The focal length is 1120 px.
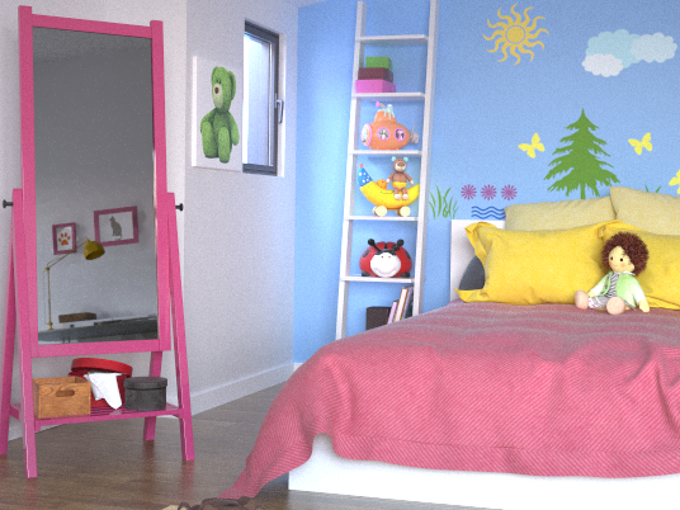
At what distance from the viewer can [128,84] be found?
152 inches

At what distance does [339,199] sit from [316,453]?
237 cm

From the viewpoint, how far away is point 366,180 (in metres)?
5.19

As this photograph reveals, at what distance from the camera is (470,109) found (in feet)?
17.5

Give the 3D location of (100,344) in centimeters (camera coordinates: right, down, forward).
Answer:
(-79, 30, 375)

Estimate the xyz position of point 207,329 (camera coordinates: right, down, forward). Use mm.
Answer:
(-552, 310, 4716)

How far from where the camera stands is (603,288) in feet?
14.5

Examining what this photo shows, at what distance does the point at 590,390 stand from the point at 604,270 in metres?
1.63

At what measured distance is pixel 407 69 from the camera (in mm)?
5420

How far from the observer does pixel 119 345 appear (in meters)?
3.78

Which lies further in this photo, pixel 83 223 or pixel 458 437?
pixel 83 223

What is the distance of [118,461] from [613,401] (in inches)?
65.2

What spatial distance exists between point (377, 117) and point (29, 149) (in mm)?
1989

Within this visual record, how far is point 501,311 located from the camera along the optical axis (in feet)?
14.3

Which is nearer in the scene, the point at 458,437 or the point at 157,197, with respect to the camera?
the point at 458,437

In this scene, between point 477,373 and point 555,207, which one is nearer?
point 477,373

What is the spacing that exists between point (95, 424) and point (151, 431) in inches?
15.5

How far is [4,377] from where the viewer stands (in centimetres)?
376

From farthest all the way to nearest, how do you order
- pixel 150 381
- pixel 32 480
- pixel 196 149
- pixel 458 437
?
pixel 196 149 > pixel 150 381 > pixel 32 480 > pixel 458 437

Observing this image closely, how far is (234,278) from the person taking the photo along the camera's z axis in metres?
4.95

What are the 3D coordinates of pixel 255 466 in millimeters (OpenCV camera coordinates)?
(-246, 619, 3309)

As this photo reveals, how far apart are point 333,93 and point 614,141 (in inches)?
54.9

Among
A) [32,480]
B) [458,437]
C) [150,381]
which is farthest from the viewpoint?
[150,381]
